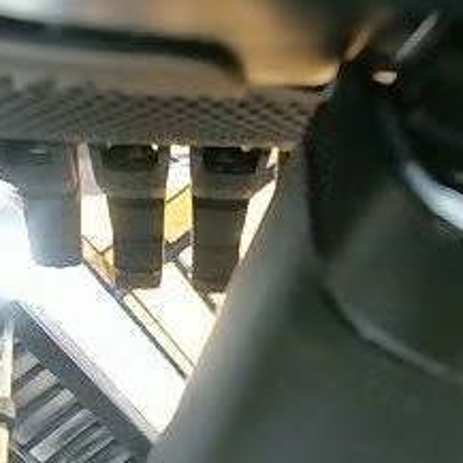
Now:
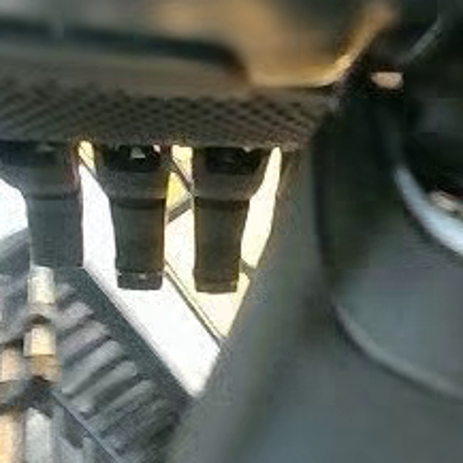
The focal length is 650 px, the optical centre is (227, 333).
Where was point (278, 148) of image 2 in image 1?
on the gripper
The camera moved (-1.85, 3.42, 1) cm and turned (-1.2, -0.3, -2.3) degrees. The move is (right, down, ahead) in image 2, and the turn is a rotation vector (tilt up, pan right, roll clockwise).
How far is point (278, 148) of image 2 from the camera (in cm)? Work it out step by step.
Match in image 1: it moves with the camera, so can't triangulate
Depth: about 7.7 cm
